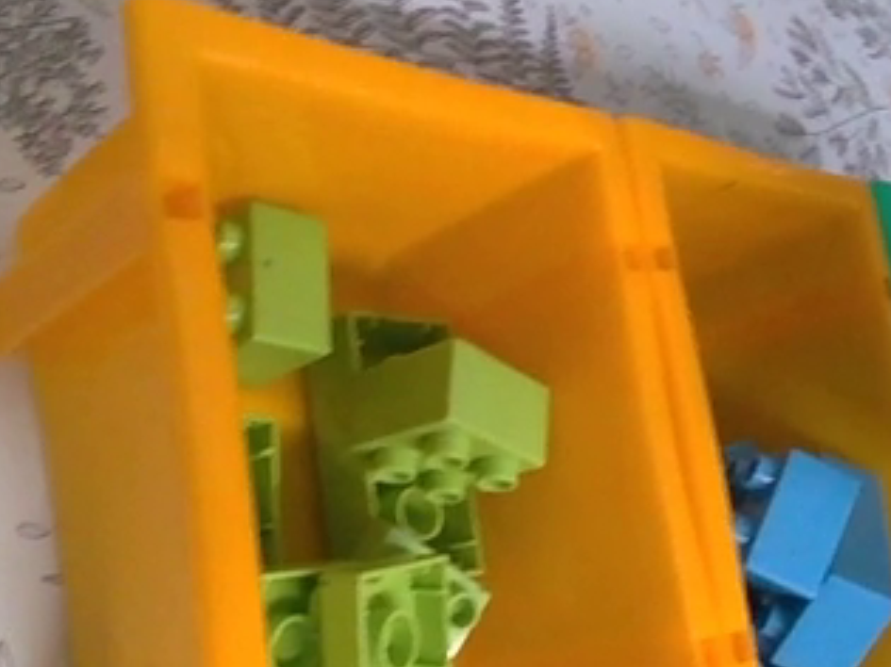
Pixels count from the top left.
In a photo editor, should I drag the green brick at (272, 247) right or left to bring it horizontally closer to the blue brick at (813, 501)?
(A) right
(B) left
A
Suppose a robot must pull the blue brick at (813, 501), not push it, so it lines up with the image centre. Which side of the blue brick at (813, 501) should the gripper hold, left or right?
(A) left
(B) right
A
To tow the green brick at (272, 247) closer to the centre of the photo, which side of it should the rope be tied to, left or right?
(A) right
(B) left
A
